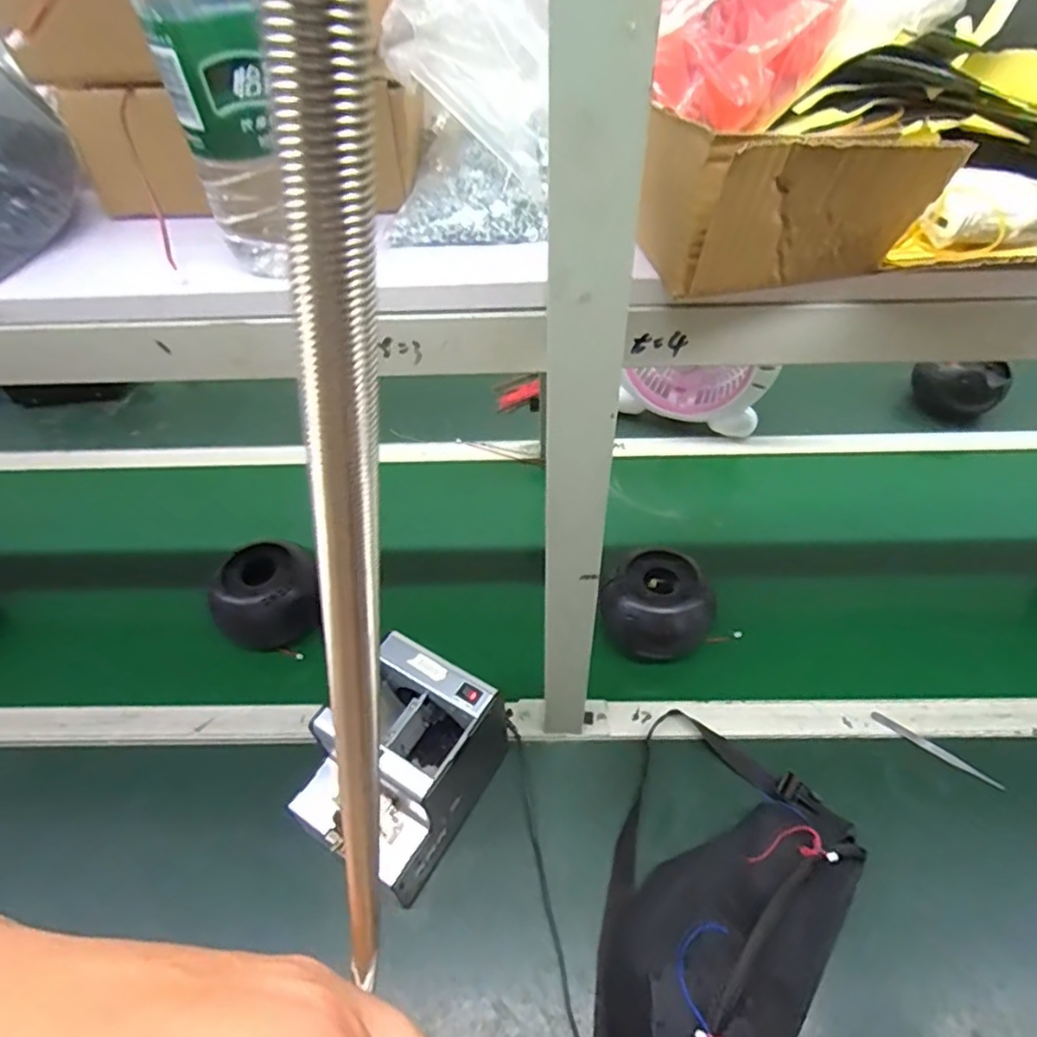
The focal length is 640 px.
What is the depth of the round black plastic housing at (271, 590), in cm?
80.2
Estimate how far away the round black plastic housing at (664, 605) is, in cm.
75.1
